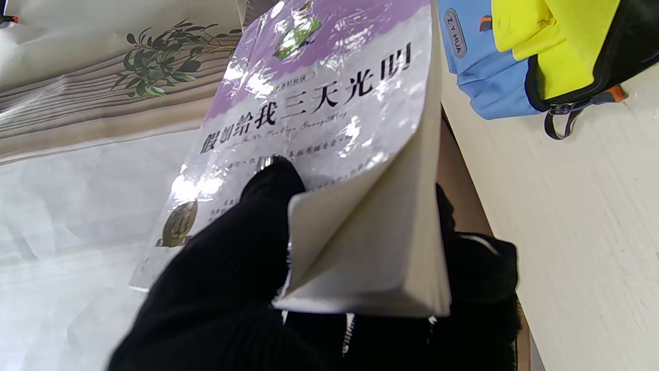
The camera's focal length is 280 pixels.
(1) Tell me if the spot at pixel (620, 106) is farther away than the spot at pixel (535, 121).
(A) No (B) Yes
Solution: (A) No
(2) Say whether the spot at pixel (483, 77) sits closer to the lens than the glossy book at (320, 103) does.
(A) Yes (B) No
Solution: (B) No
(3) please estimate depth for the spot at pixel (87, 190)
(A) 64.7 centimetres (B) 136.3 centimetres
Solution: (A) 64.7 centimetres
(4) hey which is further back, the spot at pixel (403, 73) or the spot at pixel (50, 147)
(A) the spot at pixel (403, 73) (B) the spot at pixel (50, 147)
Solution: (B) the spot at pixel (50, 147)
